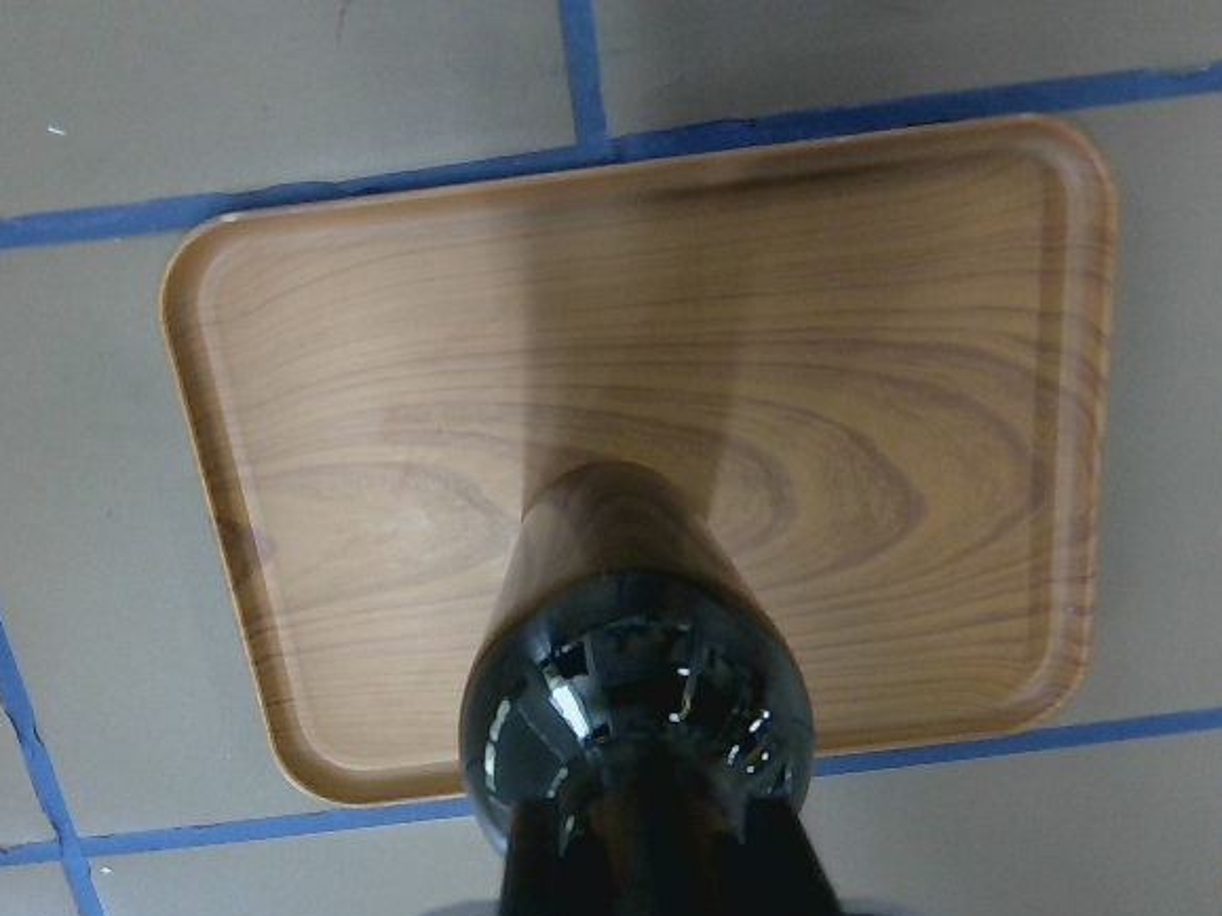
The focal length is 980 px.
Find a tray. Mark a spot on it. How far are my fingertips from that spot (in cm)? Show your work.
Where the fingertips would meet: pixel (651, 860), depth ≈ 16.0 cm
Tray: pixel (845, 336), depth ≈ 33.3 cm
Ahead = object depth − fingertip depth = 33.3 − 16.0 = 17.3 cm
Right of the fingertips ≈ 7.9 cm
Down from the fingertips ≈ -11.6 cm
Straight-line distance = √(ahead² + right² + down²) = √(17.3² + 7.9² + (-11.6)²) = 22.3 cm
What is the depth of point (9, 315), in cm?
32.4
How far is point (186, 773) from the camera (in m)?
0.387
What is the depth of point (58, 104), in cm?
30.3
